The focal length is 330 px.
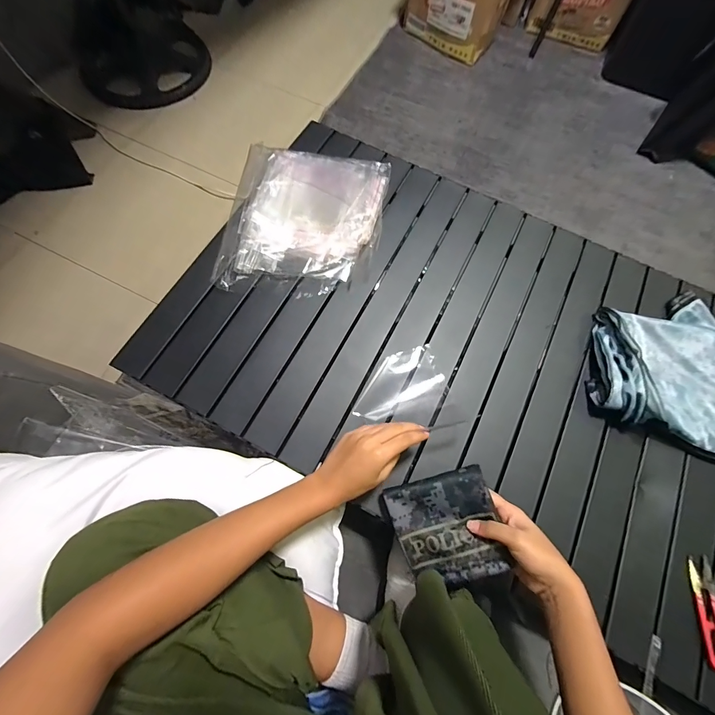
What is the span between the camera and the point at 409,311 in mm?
549

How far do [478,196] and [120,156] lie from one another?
4.257ft

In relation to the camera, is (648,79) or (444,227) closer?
(444,227)

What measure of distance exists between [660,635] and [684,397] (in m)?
0.320

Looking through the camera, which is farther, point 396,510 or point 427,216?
point 427,216

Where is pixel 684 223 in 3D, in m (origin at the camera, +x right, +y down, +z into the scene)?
(1.223, -0.500, 1.244)

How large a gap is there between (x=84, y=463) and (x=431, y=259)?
573 mm

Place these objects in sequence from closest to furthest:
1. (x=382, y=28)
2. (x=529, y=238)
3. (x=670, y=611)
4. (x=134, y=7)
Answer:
1. (x=670, y=611)
2. (x=529, y=238)
3. (x=134, y=7)
4. (x=382, y=28)

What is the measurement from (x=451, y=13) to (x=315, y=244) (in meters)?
1.482

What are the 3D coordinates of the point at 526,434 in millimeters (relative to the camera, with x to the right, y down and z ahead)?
(250, 114, 491)

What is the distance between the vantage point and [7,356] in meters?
0.417

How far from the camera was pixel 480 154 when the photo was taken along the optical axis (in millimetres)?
1275

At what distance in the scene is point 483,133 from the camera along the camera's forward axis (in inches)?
51.13

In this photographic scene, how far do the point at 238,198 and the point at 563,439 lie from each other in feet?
2.151

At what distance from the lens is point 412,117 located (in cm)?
131.3

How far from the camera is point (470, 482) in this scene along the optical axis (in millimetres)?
409

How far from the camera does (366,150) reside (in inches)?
26.07

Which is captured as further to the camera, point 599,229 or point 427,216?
point 599,229

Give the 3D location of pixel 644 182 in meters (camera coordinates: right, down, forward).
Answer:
(1.099, -0.671, 1.278)

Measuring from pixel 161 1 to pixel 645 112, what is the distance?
2026 millimetres

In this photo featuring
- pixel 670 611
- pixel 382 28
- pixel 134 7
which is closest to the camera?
pixel 670 611

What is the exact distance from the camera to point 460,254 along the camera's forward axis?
23.23 inches

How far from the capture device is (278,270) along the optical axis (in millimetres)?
549
